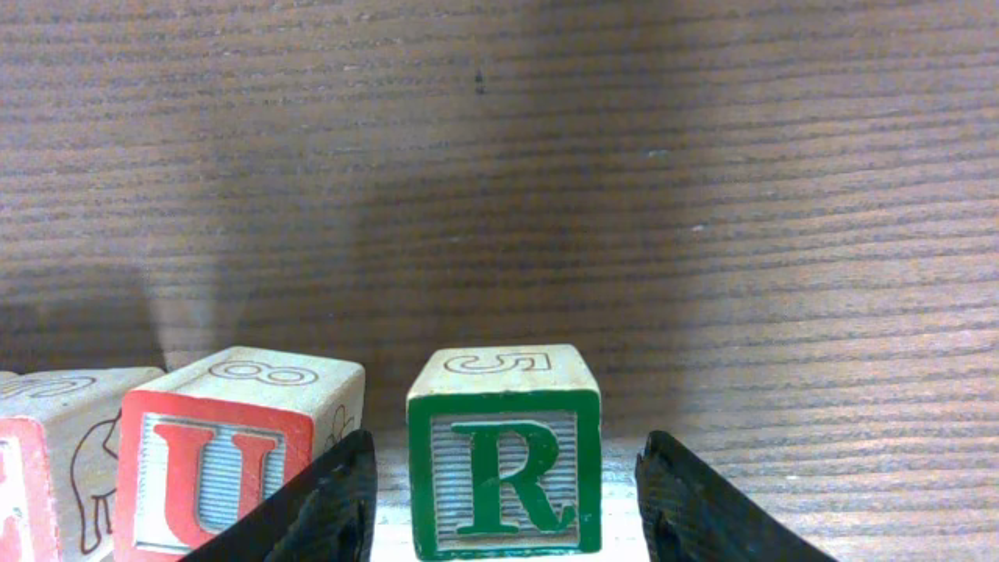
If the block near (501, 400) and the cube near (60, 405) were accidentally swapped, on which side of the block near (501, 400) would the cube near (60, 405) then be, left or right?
right
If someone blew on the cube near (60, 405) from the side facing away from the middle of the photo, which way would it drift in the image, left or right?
right
